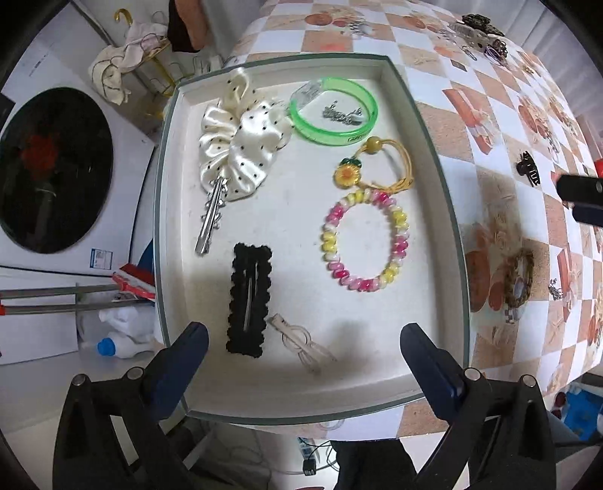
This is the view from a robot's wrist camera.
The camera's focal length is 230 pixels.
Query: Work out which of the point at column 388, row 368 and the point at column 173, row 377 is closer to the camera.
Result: The point at column 173, row 377.
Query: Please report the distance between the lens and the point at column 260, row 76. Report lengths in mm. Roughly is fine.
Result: About 171 mm.
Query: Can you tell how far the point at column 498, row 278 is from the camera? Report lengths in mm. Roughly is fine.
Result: About 159 mm.
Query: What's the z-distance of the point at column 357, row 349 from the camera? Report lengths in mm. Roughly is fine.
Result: About 158 mm.
